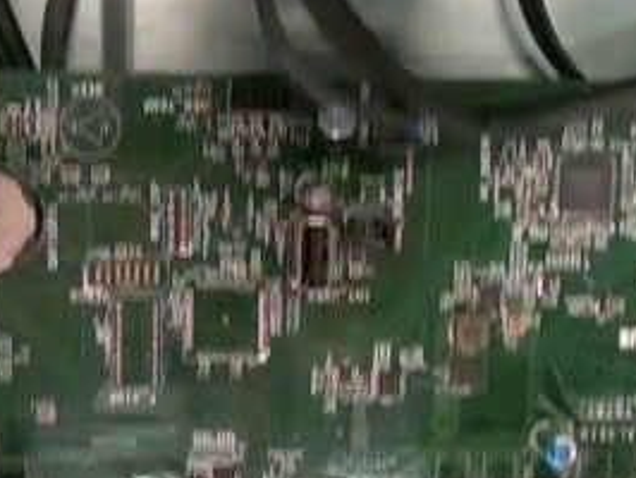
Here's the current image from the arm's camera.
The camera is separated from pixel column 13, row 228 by 183 mm.
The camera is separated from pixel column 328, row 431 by 202 mm.
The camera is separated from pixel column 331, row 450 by 202 mm.
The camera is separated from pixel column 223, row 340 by 197 mm.
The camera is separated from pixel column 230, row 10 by 204 mm.
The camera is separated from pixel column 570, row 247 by 205 mm.
